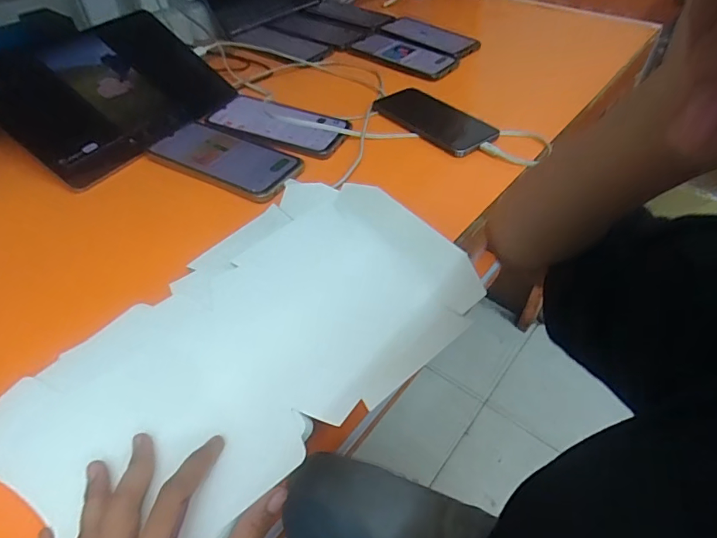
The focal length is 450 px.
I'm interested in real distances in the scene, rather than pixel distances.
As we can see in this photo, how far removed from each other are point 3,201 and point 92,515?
0.364 meters

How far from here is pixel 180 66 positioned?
575 millimetres

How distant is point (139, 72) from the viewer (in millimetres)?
548

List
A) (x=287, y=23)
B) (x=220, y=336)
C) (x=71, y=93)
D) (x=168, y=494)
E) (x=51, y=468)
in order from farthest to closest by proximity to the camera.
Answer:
1. (x=287, y=23)
2. (x=71, y=93)
3. (x=220, y=336)
4. (x=51, y=468)
5. (x=168, y=494)

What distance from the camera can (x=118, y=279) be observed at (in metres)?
0.456

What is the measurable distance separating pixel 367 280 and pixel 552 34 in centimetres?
77.1

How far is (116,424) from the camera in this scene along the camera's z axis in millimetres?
295

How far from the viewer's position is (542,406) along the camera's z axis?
1.170 metres

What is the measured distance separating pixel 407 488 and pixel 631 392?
338mm

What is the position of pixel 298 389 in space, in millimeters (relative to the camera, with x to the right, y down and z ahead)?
(-41, 84, 312)

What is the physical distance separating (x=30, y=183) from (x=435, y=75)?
20.81 inches

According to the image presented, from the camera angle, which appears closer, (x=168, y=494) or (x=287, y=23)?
(x=168, y=494)

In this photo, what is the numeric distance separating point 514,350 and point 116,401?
43.96 inches

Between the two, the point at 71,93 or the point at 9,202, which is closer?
the point at 9,202

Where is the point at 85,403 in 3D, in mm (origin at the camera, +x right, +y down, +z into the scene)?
(-181, 89, 303)

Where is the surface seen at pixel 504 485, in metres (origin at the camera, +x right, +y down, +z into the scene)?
(0.355, 0.525, 1.069)

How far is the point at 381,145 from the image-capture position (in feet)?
1.796

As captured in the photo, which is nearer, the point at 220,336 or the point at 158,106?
the point at 220,336

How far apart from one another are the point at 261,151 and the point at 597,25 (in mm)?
744

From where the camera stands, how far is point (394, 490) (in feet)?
1.804

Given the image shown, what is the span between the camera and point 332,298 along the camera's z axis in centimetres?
36.6

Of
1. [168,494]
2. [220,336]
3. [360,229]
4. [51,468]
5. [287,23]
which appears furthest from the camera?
[287,23]

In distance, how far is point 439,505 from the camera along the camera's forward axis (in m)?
0.530
